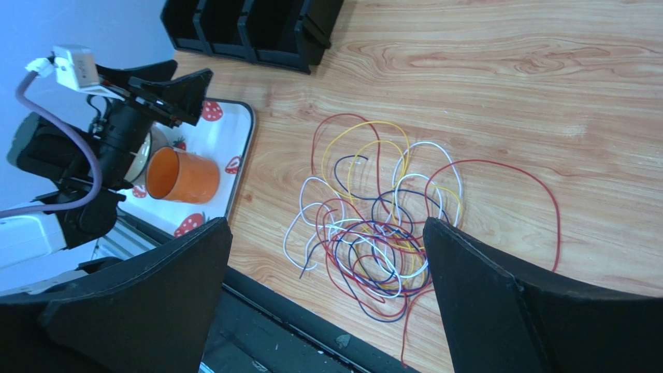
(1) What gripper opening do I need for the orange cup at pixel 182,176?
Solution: 8.1 cm
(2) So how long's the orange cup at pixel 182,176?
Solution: 11.8 cm
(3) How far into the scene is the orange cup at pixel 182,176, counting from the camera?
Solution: 51.4 cm
